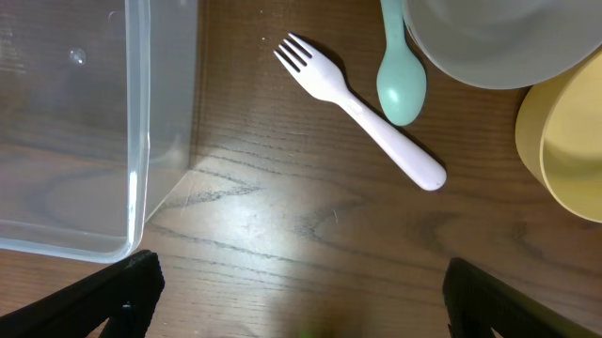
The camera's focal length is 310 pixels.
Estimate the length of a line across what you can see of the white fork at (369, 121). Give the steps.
True size ≈ 14.7 cm
Opposite edges: (294, 52), (439, 187)
Apparent size = sqrt((439 - 294)^2 + (187 - 52)^2) = 198 px
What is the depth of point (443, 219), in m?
0.248
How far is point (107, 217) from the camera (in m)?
0.263
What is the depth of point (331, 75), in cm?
20.8
